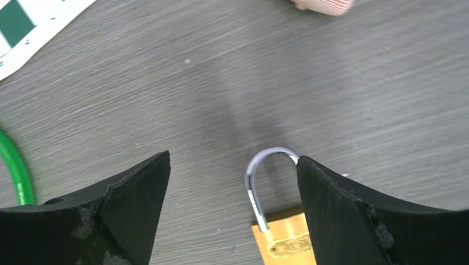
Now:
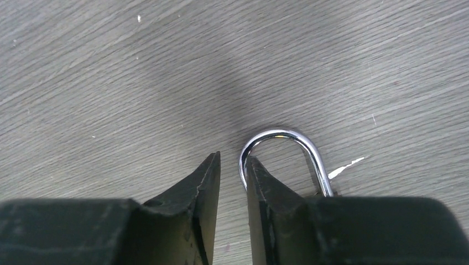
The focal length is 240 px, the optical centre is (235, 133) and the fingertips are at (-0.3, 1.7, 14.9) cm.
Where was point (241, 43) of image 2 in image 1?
[258, 82]
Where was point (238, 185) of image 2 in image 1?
[244, 192]
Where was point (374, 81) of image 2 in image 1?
[353, 116]
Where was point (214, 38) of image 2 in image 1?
[240, 78]
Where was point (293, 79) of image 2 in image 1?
[294, 110]
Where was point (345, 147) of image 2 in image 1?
[333, 165]
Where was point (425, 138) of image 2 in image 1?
[393, 161]
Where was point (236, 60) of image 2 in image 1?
[254, 94]
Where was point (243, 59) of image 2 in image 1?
[259, 94]
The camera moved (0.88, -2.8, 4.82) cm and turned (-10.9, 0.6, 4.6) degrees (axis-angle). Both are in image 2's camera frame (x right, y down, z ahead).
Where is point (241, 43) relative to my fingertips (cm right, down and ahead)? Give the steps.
Same point in image 1: (258, 82)
Lens distortion: small, but the parallax is too slight for a reliable depth
Estimated depth ~ 14.7 cm
Right of the camera = (x - centre x) * depth / focal length = (241 - 235) * 14.7 / 240 = 0.4 cm
Down from the camera = (y - centre y) * depth / focal length = (43 - 133) * 14.7 / 240 = -5.5 cm
From the fingertips = (right, down, depth) - fingertips = (0.4, -5.5, 14.7) - (-0.3, 1.7, 14.9) = (0.7, -7.2, -0.2) cm
Between the fingers? no
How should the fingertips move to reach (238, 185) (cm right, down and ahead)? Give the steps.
Same point in image 1: (244, 192)
Lens distortion: small
With the camera's turn undone = (244, 192) rotated by (10.9, -0.6, -4.6) degrees = (244, 144)
Shift in y = 144 - 185 = -41 px
Pixels from centre = 144 - 133 = 11 px
Depth = (focal length * move down - pixels from centre * move ahead) / shift = (240 * (-2.8) - 11 * 4.82) / (-41) = (-672 - 53.02) / (-41) = -725.02 / (-41) = 17.7 cm
Right of the camera = (x - centre x) * depth / focal length = (238 - 235) * 17.7 / 240 = 0.2 cm
Down from the camera = (y - centre y) * depth / focal length = (185 - 133) * 17.7 / 240 = 3.8 cm
From the fingertips = (right, down, depth) - fingertips = (0.2, 3.8, 17.7) - (-0.3, 1.7, 14.9) = (0.5, 2.1, 2.8) cm
Between the fingers? no
